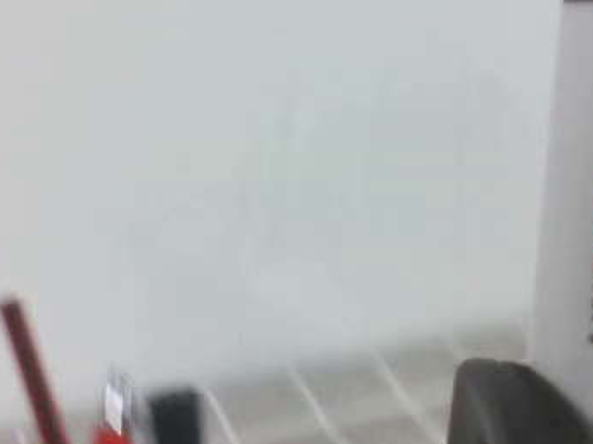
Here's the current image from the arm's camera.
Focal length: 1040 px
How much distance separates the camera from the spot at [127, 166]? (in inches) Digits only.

18.2

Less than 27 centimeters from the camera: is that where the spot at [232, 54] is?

no

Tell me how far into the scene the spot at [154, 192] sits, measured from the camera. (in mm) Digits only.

473

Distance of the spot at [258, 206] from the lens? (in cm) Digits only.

50.1

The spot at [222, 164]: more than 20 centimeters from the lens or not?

yes

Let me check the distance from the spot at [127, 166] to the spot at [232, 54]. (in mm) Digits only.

68

